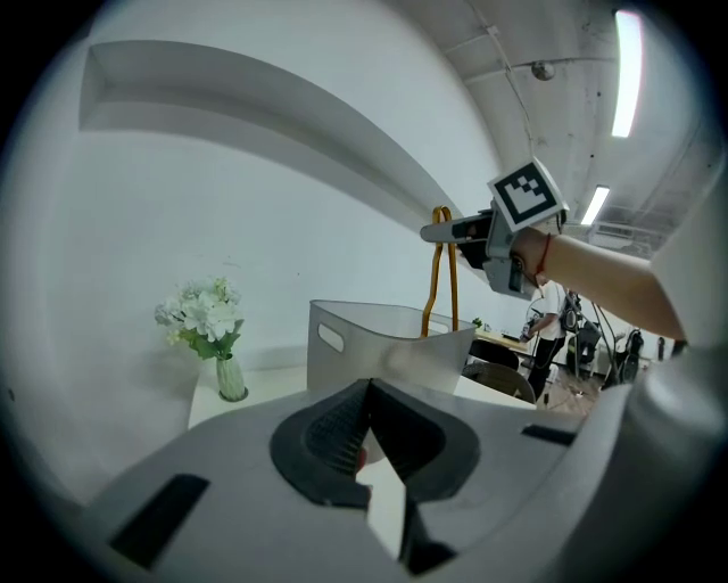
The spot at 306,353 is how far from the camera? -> 506 mm
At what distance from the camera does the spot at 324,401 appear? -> 76 mm
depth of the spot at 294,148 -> 390 mm
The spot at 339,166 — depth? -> 493 mm
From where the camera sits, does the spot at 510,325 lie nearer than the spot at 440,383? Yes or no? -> no
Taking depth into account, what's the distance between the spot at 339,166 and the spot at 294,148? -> 159 mm
